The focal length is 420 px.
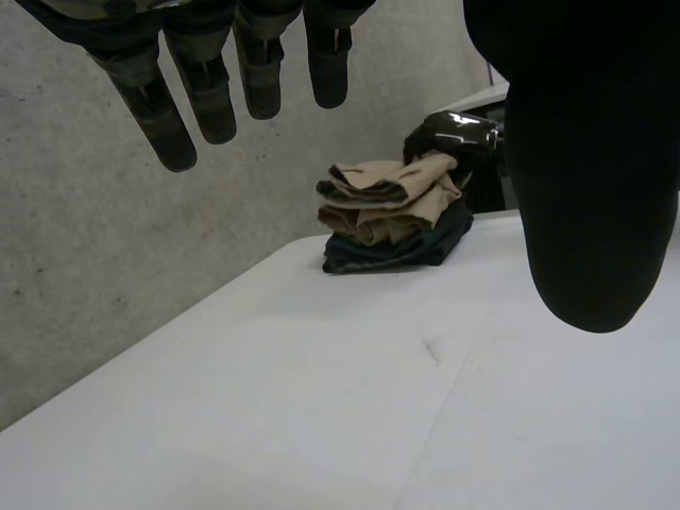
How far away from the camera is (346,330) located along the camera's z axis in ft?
1.62

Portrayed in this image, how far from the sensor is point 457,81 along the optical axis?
6.769 feet

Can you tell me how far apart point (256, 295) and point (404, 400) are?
41.2 cm

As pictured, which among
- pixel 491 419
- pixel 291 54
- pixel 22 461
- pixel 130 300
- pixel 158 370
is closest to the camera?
pixel 491 419

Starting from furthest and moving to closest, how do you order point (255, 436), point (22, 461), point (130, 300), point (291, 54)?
1. point (291, 54)
2. point (130, 300)
3. point (22, 461)
4. point (255, 436)

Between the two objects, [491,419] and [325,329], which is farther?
[325,329]

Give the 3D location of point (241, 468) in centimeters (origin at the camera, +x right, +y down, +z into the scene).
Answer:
(-8.0, 16.8, 33.2)

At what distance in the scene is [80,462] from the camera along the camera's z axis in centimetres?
40.5

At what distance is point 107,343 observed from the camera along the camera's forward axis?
2.130ft

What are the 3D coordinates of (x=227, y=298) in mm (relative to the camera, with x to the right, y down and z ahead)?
(-204, 71, 751)

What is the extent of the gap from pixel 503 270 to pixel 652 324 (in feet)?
0.62

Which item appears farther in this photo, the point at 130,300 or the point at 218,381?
the point at 130,300

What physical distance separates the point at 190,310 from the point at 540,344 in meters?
0.59

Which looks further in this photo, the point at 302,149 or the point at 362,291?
the point at 302,149

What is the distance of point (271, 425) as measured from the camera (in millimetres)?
371

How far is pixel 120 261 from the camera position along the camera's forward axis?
2.211ft

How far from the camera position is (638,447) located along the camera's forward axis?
0.817 feet

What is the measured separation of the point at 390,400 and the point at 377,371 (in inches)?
1.86

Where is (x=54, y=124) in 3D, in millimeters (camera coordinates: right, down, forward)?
(-421, -197, 607)

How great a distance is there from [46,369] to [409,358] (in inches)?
20.27

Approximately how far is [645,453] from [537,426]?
0.06 m

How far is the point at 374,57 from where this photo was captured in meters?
1.40

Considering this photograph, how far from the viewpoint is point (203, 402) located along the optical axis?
1.444 ft
